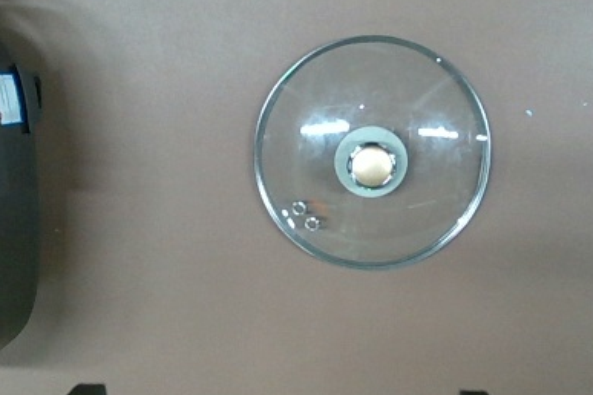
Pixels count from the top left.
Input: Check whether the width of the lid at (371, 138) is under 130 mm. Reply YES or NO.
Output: NO
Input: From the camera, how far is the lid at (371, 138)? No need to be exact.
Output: 56 cm from the camera.
